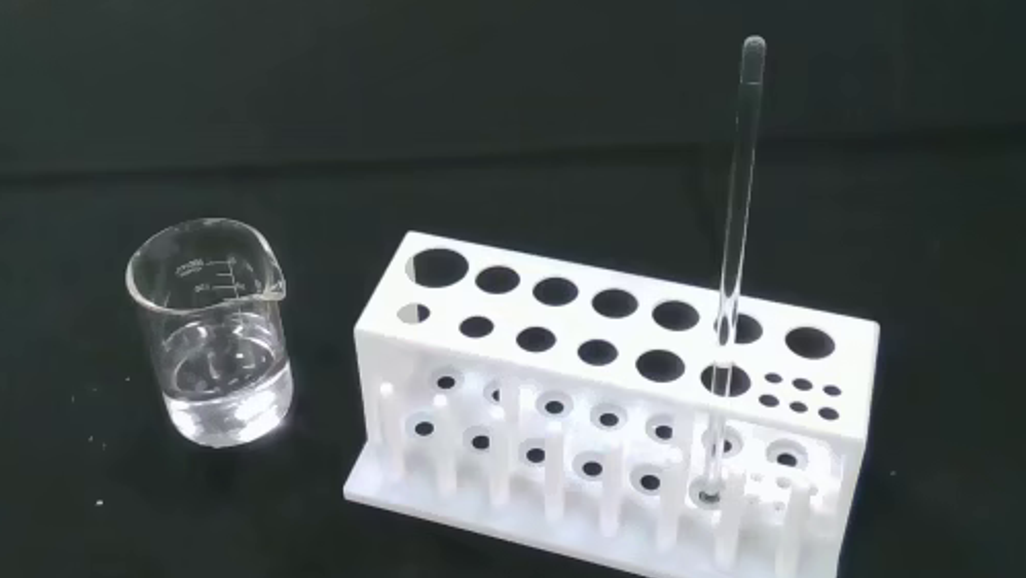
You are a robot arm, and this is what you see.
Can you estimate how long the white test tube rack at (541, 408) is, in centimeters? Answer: 23 centimeters end to end.
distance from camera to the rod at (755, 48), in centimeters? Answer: The rod at (755, 48) sits about 45 centimeters away.
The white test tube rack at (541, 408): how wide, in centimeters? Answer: 13 centimeters wide.
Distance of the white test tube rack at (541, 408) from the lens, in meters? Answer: 0.57 meters or so.
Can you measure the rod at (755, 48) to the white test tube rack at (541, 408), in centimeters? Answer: Roughly 20 centimeters.
